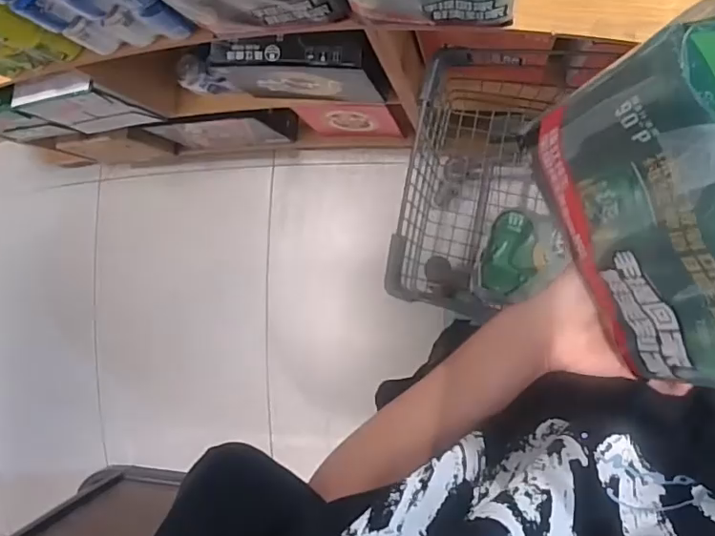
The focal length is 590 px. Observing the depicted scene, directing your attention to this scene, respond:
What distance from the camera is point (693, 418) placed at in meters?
0.470

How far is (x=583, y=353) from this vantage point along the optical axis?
1.245ft

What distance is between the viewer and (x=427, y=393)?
0.396 m

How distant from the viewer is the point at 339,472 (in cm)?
40.1

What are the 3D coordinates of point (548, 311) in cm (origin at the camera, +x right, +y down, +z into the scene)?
(12.9, 2.9, 38.0)

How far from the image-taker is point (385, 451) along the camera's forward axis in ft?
1.290

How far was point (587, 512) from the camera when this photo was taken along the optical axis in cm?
28.3

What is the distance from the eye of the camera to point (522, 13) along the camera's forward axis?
2.168 ft

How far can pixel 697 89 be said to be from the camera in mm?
206

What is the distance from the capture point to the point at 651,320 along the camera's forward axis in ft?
1.011
